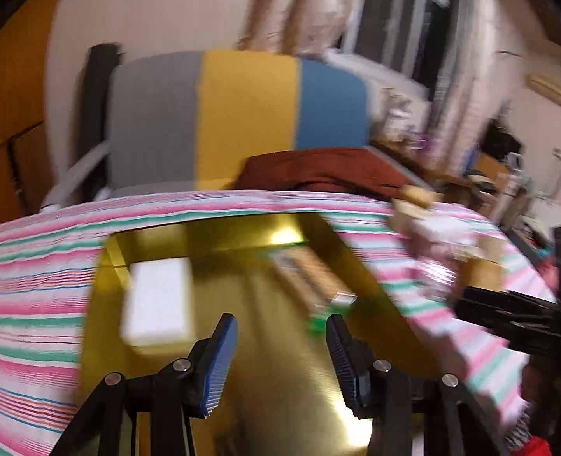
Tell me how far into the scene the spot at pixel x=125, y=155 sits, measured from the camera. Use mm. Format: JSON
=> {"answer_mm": 731}
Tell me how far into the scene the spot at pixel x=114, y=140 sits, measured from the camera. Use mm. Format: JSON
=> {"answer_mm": 692}
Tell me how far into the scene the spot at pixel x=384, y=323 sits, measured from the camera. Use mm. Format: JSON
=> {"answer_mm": 200}
